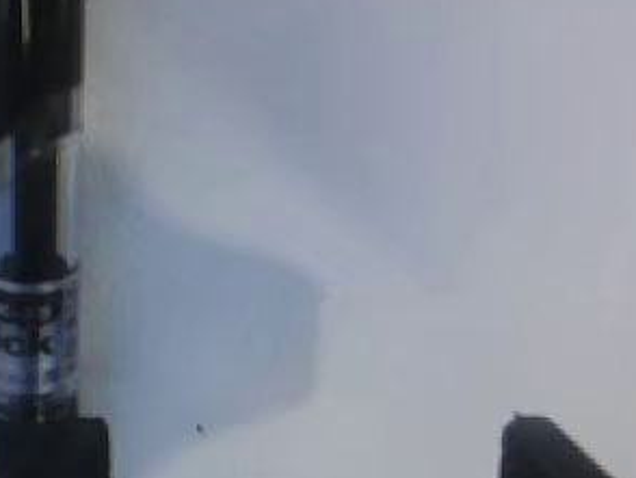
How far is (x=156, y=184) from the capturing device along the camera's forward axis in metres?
0.135

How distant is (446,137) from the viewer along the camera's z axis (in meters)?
0.143

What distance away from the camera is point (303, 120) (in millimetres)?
137

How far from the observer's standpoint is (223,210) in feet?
0.455

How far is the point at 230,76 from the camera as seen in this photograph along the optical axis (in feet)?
0.432

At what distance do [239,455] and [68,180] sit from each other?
5.2 cm

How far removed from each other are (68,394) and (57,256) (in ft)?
0.063

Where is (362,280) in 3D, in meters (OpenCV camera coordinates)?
(0.006, 0.006, 0.149)

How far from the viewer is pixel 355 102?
138 mm

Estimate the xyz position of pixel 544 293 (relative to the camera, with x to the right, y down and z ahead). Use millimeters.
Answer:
(33, 8, 158)

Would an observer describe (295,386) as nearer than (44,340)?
No

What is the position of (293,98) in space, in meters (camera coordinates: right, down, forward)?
(-0.003, -0.018, 0.135)

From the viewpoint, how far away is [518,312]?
158mm

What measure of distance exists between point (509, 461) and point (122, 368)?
0.183 feet

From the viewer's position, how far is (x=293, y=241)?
0.470 feet

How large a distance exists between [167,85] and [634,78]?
0.211ft

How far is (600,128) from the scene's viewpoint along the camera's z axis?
0.149 meters

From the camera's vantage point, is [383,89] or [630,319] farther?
[630,319]

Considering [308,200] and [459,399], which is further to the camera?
[459,399]

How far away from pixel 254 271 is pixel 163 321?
0.014 metres
